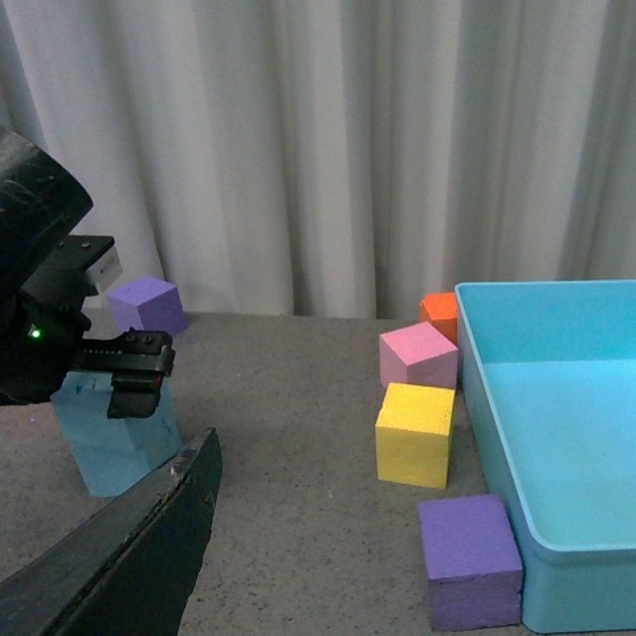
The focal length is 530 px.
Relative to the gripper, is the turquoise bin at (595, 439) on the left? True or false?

false

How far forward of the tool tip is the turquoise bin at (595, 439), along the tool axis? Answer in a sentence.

Along the gripper's pointing direction, the turquoise bin at (595, 439) lies ahead of the fingertips by 299 millimeters.

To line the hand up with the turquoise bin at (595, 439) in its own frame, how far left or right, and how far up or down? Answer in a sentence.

Aligning the claw with the turquoise bin at (595, 439) in the tool frame takes 190 millimeters right and 272 millimeters down.

